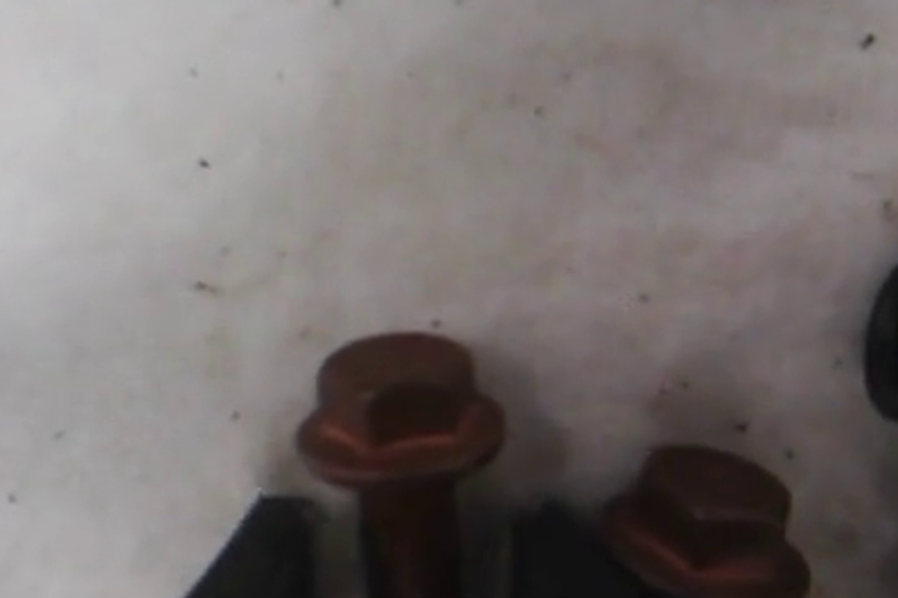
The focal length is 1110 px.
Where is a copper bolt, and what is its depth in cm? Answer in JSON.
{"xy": [700, 522], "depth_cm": 10.2}
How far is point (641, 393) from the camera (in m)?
0.114
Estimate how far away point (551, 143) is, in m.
0.110
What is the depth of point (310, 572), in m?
0.105
